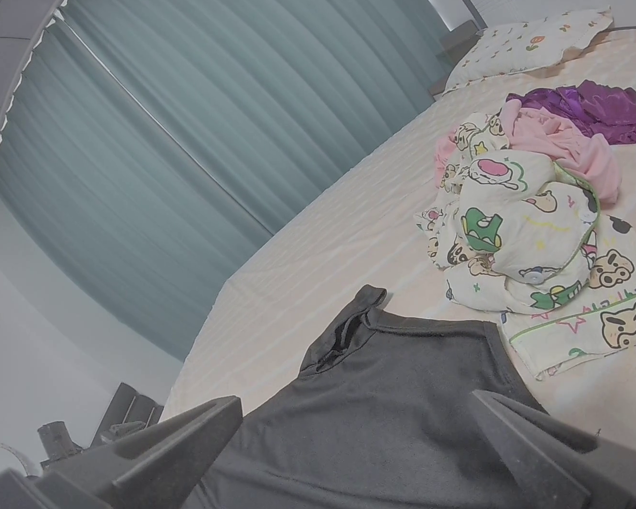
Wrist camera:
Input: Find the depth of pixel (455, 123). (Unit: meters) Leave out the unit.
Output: 0.62
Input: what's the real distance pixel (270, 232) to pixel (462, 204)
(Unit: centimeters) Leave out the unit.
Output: 153
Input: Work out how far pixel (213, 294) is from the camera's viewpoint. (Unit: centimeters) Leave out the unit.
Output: 188
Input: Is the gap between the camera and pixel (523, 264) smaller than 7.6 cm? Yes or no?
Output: No.
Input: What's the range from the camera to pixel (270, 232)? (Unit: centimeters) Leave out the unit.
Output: 166
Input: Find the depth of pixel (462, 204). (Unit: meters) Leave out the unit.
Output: 0.20
